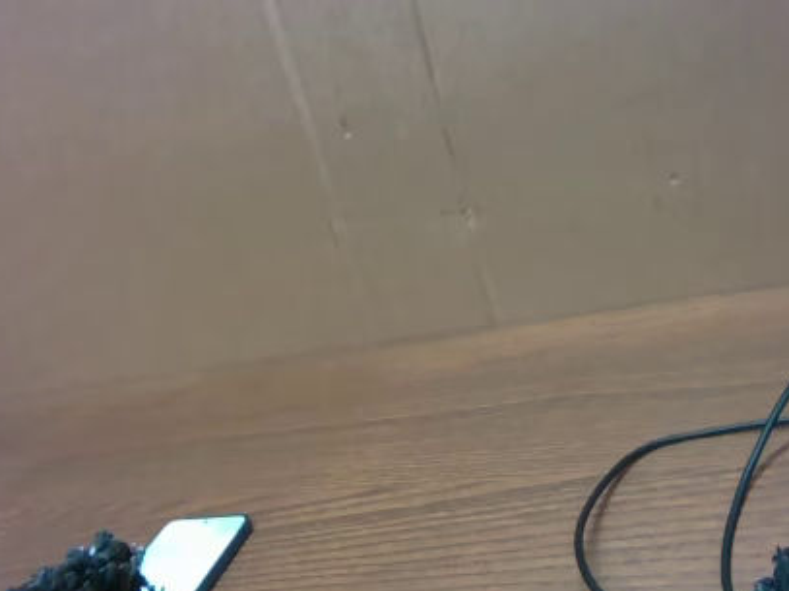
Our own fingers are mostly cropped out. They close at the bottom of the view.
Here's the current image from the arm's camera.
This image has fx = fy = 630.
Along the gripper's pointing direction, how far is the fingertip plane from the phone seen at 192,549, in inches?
10.3 inches.
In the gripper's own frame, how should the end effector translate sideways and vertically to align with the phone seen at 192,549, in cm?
19.0 centimeters to the left and 23.6 centimeters down.
